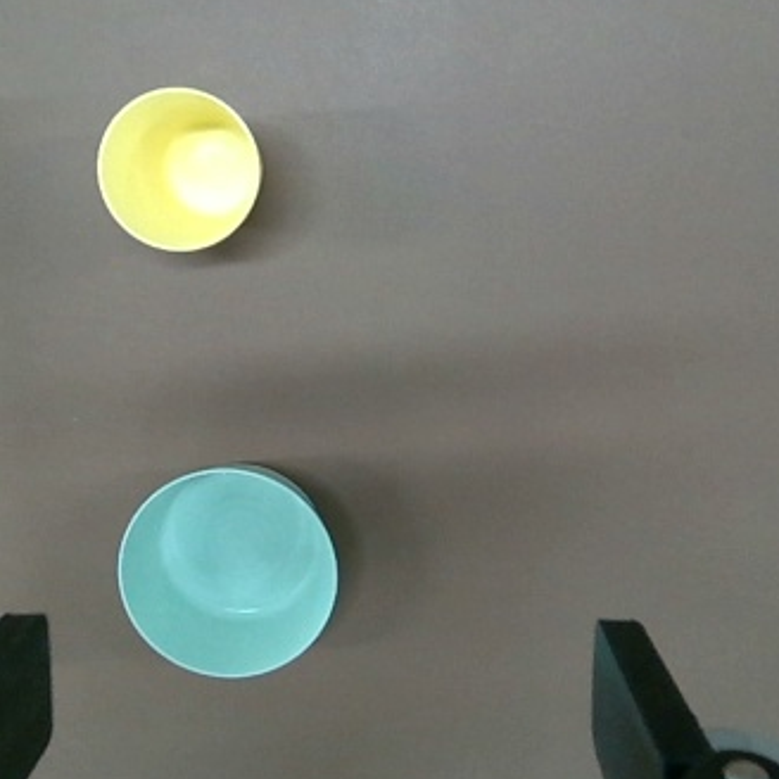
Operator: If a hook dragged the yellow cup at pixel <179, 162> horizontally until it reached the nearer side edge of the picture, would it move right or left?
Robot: left
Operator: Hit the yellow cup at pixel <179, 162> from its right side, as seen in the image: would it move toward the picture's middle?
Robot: no
